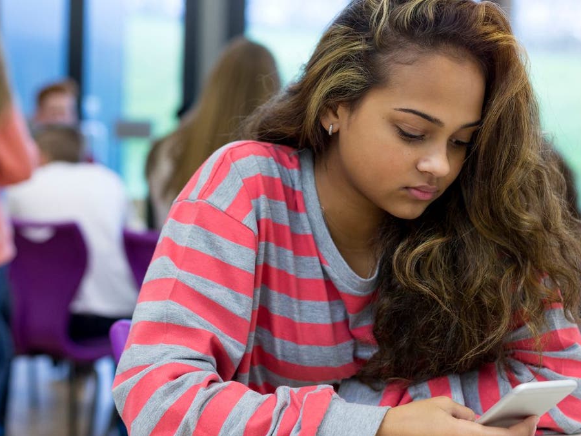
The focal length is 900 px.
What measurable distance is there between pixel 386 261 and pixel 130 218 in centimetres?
233

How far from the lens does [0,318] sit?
291cm

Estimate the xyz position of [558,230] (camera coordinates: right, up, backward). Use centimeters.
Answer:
(40, -2, -131)

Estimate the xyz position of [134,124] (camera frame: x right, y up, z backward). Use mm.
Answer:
(-1082, 651, -6295)

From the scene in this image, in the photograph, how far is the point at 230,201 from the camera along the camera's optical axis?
120 centimetres

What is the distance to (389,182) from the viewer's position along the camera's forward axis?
122 cm

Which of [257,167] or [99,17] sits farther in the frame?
[99,17]

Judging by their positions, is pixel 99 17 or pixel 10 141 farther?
pixel 99 17

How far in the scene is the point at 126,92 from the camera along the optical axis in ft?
21.8

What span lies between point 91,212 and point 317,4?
12.2 feet

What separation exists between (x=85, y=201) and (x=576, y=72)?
4089 mm

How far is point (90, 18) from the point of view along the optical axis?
658 cm

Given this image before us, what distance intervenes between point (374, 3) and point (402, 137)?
21cm

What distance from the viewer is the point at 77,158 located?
3518 millimetres

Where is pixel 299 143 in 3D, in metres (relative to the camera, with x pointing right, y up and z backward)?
(0.01, 0.11, -1.35)

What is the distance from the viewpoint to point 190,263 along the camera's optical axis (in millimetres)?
1149

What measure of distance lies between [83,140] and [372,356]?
2574 millimetres

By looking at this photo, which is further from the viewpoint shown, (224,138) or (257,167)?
(224,138)

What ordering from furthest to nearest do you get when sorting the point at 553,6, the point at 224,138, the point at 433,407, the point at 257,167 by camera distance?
the point at 553,6 → the point at 224,138 → the point at 257,167 → the point at 433,407

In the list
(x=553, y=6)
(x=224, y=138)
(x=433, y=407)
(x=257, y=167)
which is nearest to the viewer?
(x=433, y=407)

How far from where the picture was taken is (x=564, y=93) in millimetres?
6159

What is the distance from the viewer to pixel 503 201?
50.0 inches

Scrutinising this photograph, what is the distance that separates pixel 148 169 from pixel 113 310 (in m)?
0.53
